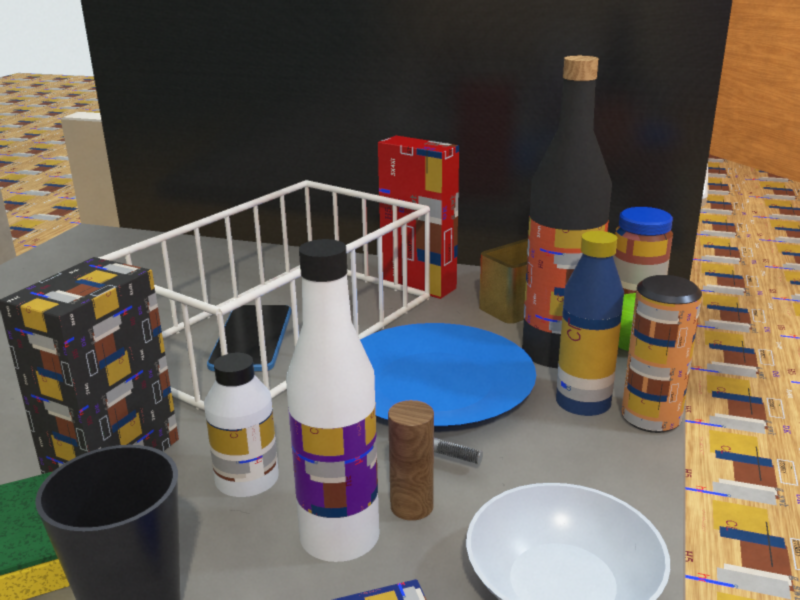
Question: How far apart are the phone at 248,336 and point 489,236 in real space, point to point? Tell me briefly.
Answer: Approximately 42.5 cm.

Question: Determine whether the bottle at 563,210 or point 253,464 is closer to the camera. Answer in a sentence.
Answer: That's point 253,464.

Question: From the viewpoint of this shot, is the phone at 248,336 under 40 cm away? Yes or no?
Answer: no

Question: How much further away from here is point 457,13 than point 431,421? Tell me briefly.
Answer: Around 45.2 cm deeper.

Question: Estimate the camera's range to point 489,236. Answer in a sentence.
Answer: It's about 115.8 cm away.

